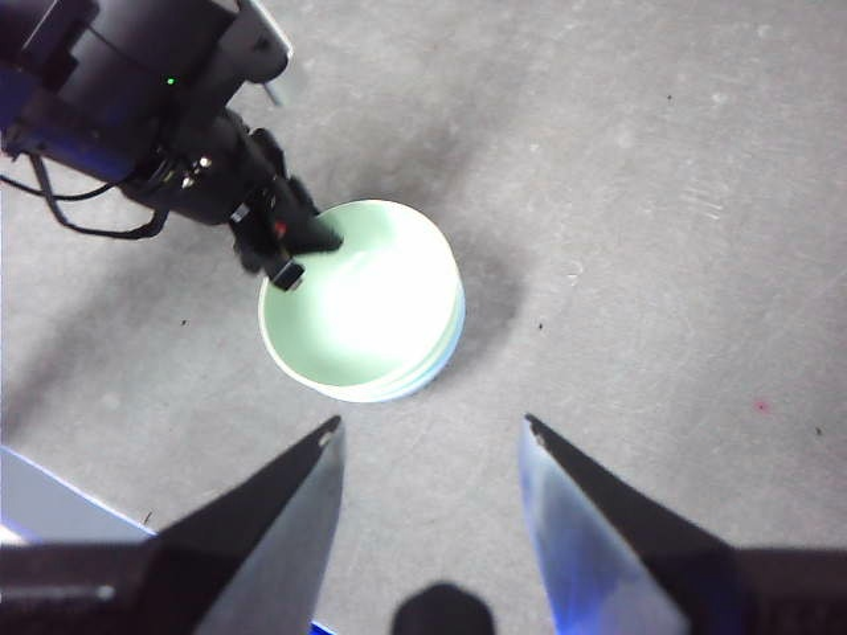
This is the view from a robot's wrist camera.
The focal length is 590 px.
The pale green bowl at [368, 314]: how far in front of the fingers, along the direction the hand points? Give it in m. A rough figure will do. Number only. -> 0.30
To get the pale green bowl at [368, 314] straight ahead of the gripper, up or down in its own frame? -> down
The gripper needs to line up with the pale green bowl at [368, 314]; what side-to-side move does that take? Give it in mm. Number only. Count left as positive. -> +48
